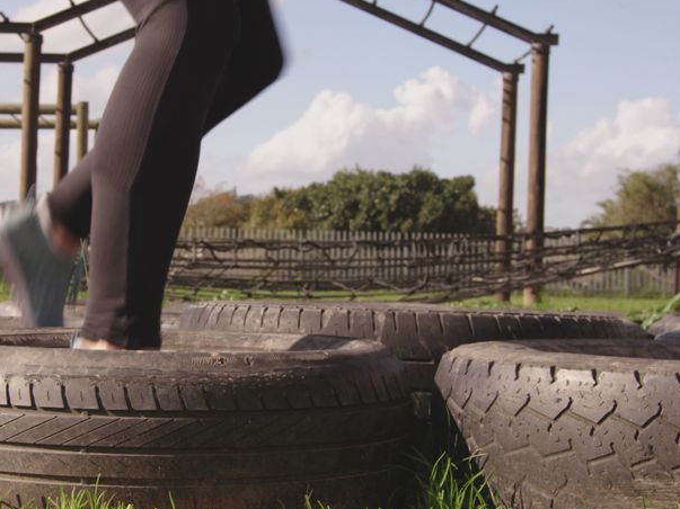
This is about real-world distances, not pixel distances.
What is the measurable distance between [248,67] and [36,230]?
2.30 feet

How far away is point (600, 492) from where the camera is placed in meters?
1.99

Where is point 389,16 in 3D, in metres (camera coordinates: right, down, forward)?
(0.50, -2.44, 11.03)

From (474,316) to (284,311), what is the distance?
21.5 inches

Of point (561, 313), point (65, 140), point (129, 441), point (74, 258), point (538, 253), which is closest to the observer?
point (129, 441)

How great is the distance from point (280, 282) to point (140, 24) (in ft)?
19.4

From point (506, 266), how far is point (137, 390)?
7758mm

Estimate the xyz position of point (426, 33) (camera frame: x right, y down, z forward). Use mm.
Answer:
(887, -2282, 11132)

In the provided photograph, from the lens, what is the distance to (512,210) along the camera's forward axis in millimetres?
11899

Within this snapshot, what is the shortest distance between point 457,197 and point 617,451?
44.4 metres

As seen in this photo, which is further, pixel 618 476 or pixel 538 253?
pixel 538 253

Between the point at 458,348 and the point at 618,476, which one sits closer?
the point at 618,476

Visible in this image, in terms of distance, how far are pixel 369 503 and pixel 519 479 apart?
295mm

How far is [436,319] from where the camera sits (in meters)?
2.91

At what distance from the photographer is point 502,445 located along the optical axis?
7.03ft

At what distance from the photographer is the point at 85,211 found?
2614mm

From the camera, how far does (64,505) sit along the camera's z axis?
6.04 feet

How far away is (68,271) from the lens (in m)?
2.87

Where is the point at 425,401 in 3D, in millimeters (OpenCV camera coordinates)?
(213, 368, 2695)

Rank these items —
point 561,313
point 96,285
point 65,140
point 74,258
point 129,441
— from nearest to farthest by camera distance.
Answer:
point 129,441
point 96,285
point 74,258
point 561,313
point 65,140

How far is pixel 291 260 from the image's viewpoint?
816 centimetres

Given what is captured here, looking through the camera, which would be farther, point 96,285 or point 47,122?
point 47,122

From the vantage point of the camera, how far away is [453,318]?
9.55ft
